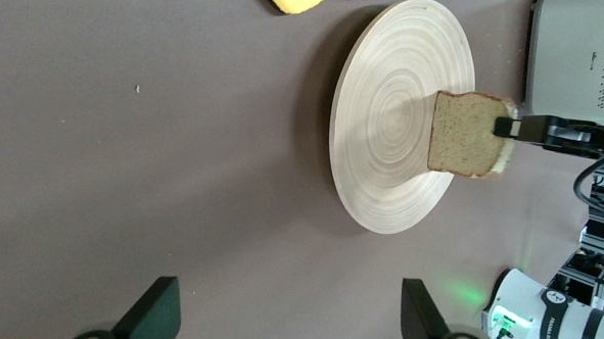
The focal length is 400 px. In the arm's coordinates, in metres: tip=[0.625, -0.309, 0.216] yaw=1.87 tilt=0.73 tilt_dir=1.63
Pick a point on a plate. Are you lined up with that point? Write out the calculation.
Plate: at (412, 52)
Going straight down, the gripper lands at: (125, 182)
Gap right in the picture: about 0.354 m
Gap up in the picture: about 0.100 m
Picture right, in the arm's axes = (cos(yaw), sin(yaw)) = (cos(1.87), sin(1.87)) = (-0.295, 0.956)
Picture up, in the arm's axes = (-sin(yaw), cos(yaw)) = (-0.956, -0.295)
Move = gap right * picture right + gap up * picture up = 0.354 * (-0.295, 0.956) + 0.100 * (-0.956, -0.295) = (-0.200, 0.309) m
Target = tip + move = (0.625, -0.309) + (-0.200, 0.309) = (0.425, 0.000) m
Distance to move = sqrt((-0.200)^2 + 0.309^2) = 0.368 m
Lined up (within 0.02 m)? 0.368 >= 0.02, so no
